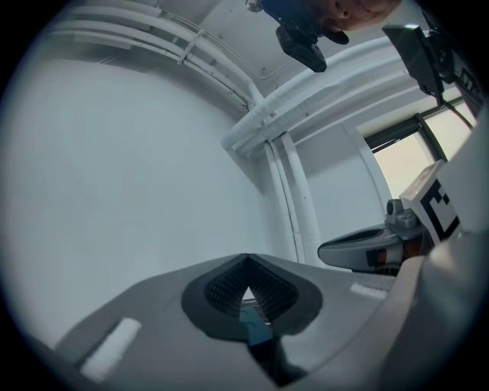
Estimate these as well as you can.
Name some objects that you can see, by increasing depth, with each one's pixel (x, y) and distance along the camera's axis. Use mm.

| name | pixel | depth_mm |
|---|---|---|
| white pipe | [313, 241] | 669 |
| white pipe | [297, 237] | 759 |
| white pipe | [285, 218] | 842 |

